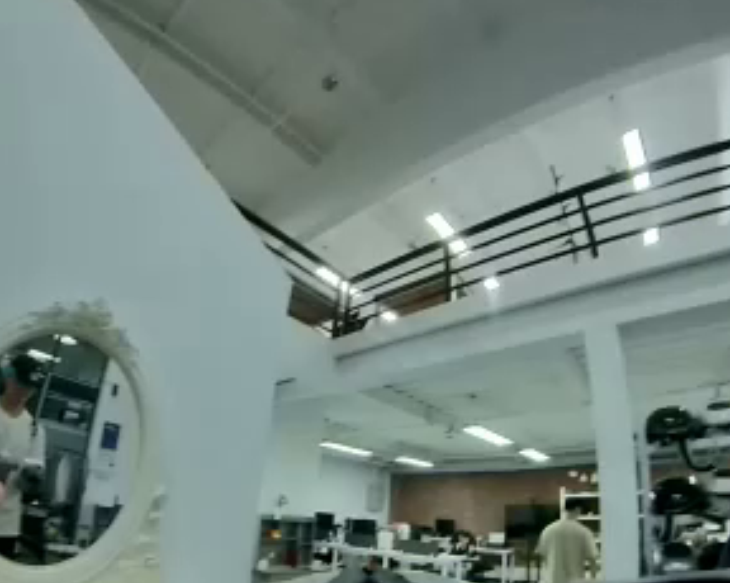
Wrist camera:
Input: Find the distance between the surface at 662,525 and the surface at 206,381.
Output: approx. 230.1 centimetres
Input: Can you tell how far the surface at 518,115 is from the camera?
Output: approx. 385.2 centimetres
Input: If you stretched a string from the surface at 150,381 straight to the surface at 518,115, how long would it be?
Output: approx. 420.4 centimetres
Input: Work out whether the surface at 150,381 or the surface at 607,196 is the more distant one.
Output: the surface at 607,196
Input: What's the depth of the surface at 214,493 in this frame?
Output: approx. 94.8 centimetres
